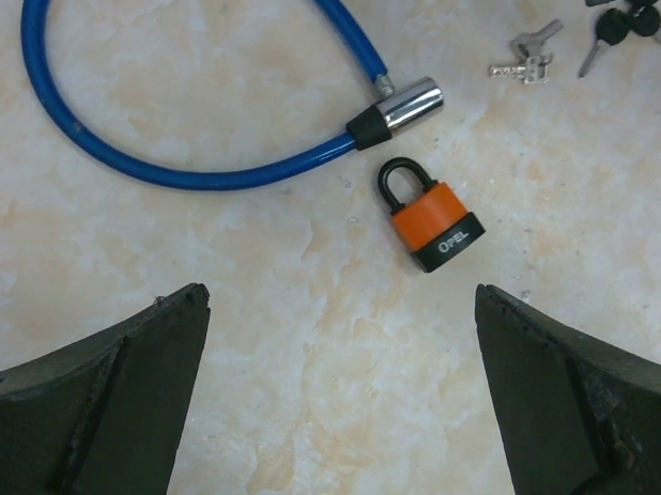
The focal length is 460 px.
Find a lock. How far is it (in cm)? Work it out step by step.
Pixel: (437, 227)
Endpoints: (396, 227), (449, 188)
Apparent size = √((449 − 396)² + (227 − 188)²) = 66 px
Physical size ≈ 4.1 cm
Depth = focal length × physical size ÷ apparent size = 460 × 4.1 ÷ 66 = 28.6 cm
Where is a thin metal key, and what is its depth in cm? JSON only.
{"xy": [614, 25], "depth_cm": 31.6}
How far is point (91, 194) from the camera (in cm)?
28.3
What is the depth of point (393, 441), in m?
0.301
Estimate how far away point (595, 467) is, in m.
0.079
